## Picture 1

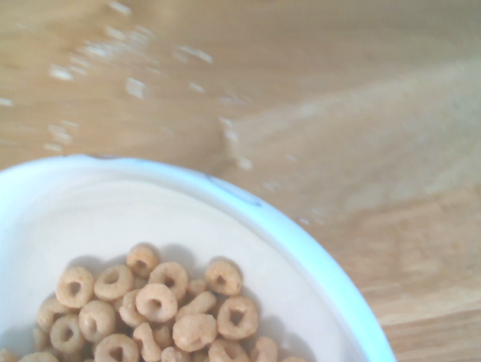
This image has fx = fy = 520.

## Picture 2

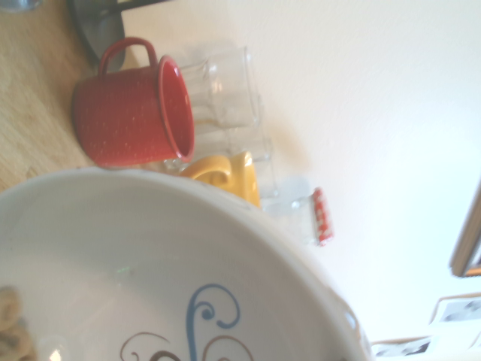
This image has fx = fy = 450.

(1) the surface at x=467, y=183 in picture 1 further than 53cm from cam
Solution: no
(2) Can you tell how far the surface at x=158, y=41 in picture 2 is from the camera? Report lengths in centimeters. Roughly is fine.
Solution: The surface at x=158, y=41 in picture 2 has a depth from the camera of 58cm.
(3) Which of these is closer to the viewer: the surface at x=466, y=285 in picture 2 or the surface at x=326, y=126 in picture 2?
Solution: Out of the surface at x=466, y=285 in picture 2 and the surface at x=326, y=126 in picture 2, closest to the camera is the surface at x=326, y=126 in picture 2.
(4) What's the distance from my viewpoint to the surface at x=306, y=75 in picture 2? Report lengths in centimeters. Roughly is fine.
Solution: The distance from the camera to the surface at x=306, y=75 in picture 2 comes out to 63cm.
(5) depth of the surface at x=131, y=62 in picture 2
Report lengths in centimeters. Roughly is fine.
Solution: The distance between the lens and the surface at x=131, y=62 in picture 2 is 54cm.
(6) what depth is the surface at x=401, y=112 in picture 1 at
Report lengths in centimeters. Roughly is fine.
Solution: The surface at x=401, y=112 in picture 1 appears at a camera distance of 22cm.
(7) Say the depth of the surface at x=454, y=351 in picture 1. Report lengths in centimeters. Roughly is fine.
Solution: The estimated depth of the surface at x=454, y=351 in picture 1 from the camera is 22cm.
